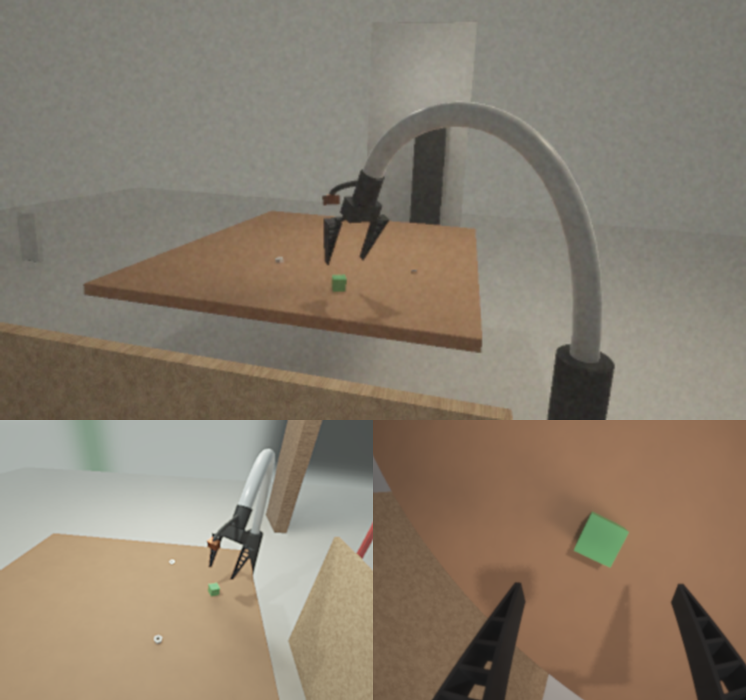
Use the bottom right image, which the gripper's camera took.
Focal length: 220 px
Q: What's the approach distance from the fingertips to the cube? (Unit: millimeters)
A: 52 mm
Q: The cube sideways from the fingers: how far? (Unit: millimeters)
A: right by 3 mm
